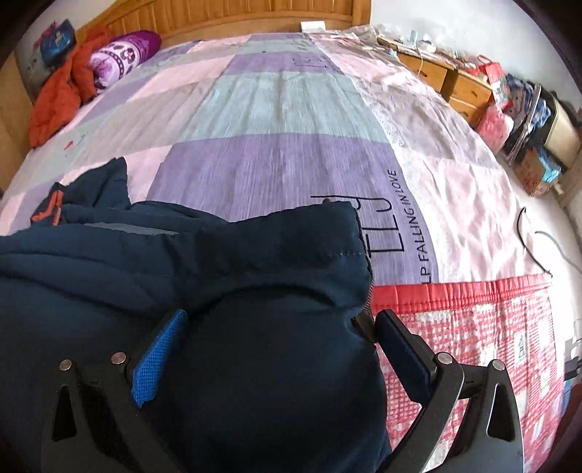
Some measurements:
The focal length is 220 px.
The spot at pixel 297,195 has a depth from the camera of 21 centimetres.
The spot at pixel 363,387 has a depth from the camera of 9 centimetres.
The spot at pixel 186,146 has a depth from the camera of 27 centimetres.
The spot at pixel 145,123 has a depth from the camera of 33 centimetres.
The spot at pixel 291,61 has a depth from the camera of 47 centimetres.
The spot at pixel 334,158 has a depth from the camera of 24 centimetres.
